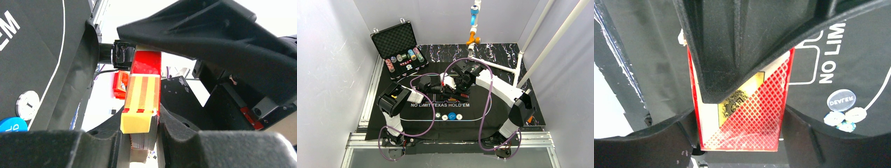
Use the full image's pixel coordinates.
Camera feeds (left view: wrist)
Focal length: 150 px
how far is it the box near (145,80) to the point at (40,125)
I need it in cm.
22.0
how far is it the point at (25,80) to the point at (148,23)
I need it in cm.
18.3
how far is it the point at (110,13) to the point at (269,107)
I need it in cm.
68.9
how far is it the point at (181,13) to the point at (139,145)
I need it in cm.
10.9
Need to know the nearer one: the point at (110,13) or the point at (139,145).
point at (139,145)
